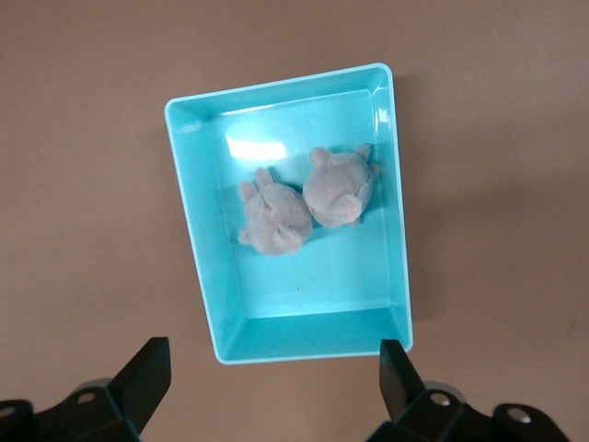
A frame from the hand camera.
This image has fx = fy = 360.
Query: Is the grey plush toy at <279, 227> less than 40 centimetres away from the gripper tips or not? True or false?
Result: True
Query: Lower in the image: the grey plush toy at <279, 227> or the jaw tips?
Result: The jaw tips
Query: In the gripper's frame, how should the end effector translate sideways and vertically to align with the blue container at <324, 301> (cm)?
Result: 4.9 centimetres right / 8.2 centimetres down
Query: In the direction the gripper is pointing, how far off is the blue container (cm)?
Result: About 35.4 centimetres
